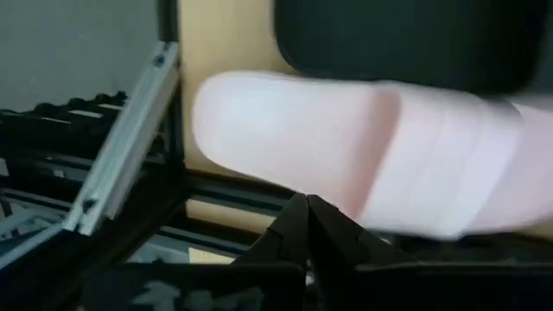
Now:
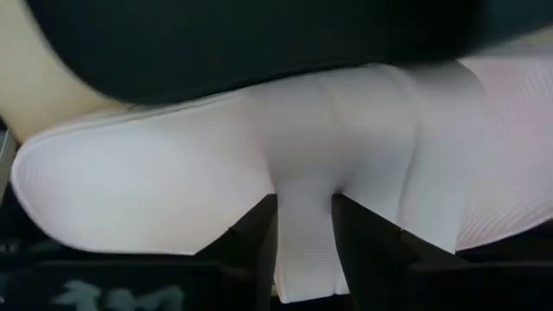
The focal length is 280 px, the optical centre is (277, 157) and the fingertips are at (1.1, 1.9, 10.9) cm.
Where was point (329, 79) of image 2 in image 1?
[443, 95]
